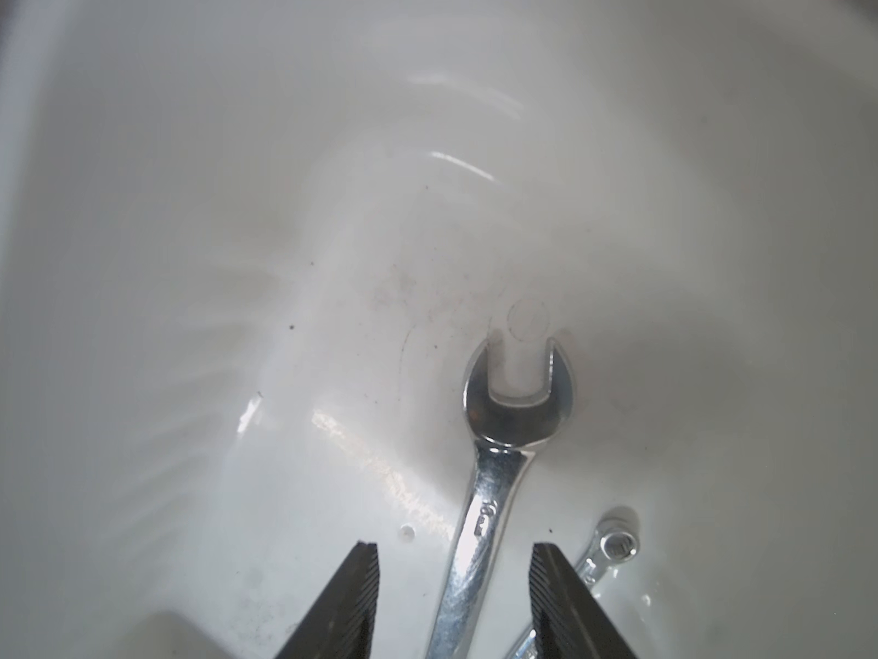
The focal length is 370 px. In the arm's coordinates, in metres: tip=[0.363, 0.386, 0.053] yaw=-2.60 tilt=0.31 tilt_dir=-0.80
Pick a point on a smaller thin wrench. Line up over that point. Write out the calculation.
Smaller thin wrench: at (619, 543)
Spot straight below the gripper: (467, 482)
Error right in the image ≈ 0.052 m
Error up in the image ≈ -0.020 m
Image right, in the arm's axes = (cos(yaw), sin(yaw)) = (cos(-2.60), sin(-2.60)) = (-0.857, -0.516)
Image up, in the arm's axes = (-sin(yaw), cos(yaw)) = (0.516, -0.857)
Move = error right × image right + error up × image up = 0.052 × (-0.857, -0.516) + (-0.020) × (0.516, -0.857) = (-0.055, -0.010) m
Target = tip + move = (0.363, 0.386) + (-0.055, -0.010) = (0.308, 0.376) m
Distance to move = √((-0.055)² + (-0.010)²) = 0.056 m
Lined up before moving (within 0.02 m)? 0.056 ≥ 0.02, so no
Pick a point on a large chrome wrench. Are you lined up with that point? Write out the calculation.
Large chrome wrench: at (515, 424)
Spot straight below the gripper: (467, 482)
Error right in the image ≈ 0.015 m
Error up in the image ≈ 0.020 m
Image right, in the arm's axes = (cos(yaw), sin(yaw)) = (cos(-2.60), sin(-2.60)) = (-0.857, -0.516)
Image up, in the arm's axes = (-sin(yaw), cos(yaw)) = (0.516, -0.857)
Move = error right × image right + error up × image up = 0.015 × (-0.857, -0.516) + 0.020 × (0.516, -0.857) = (-0.003, -0.025) m
Target = tip + move = (0.363, 0.386) + (-0.003, -0.025) = (0.360, 0.361) m
Distance to move = √((-0.003)² + (-0.025)²) = 0.025 m
Lined up (within 0.02 m)? 0.025 ≥ 0.02, so no
